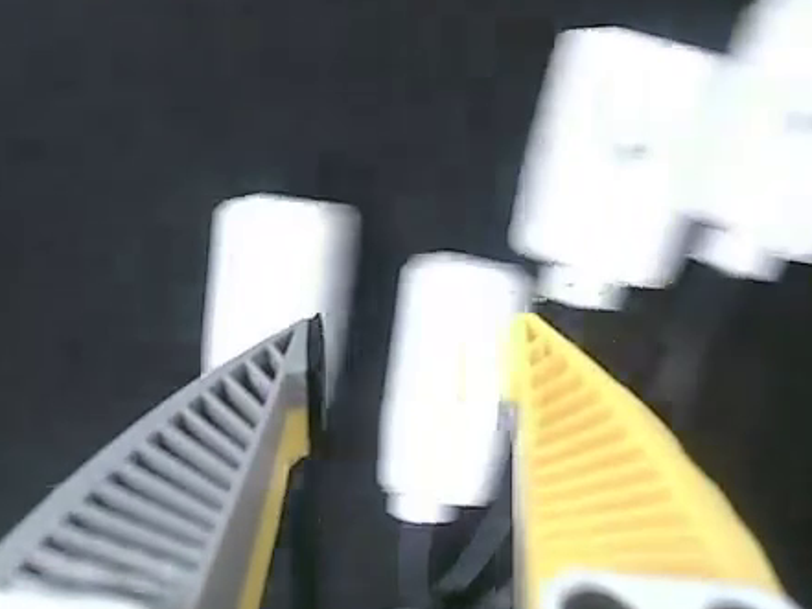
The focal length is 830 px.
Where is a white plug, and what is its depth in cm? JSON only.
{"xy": [595, 214], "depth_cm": 18.8}
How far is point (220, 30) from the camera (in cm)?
22.3
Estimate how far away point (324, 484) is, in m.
0.215
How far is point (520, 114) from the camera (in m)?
0.206
